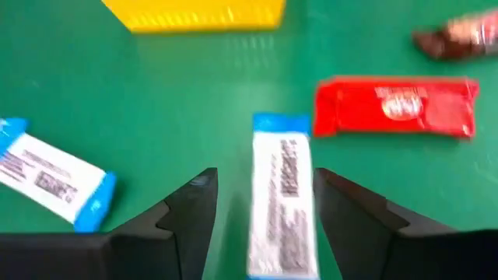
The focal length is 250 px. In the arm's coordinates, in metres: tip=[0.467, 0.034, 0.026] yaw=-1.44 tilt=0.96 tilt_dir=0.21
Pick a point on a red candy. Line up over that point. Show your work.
Red candy: at (396, 107)
Where the gripper would land: (274, 203)
Offset right in the picture: about 0.072 m
Offset up in the picture: about 0.047 m
Picture right, in the arm's axes = (cos(yaw), sin(yaw)) = (cos(-1.44), sin(-1.44)) = (0.130, -0.991)
Picture up, in the arm's axes = (-sin(yaw), cos(yaw)) = (0.991, 0.130)
Move = offset right * picture right + offset up * picture up = 0.072 * (0.130, -0.991) + 0.047 * (0.991, 0.130) = (0.056, -0.065) m
Goal = tip + move = (0.467, 0.034) + (0.056, -0.065) = (0.523, -0.031) m
Distance to move = sqrt(0.056^2 + (-0.065)^2) = 0.086 m
Lined up to begin with (within 0.02 m)? 0.086 >= 0.02, so no
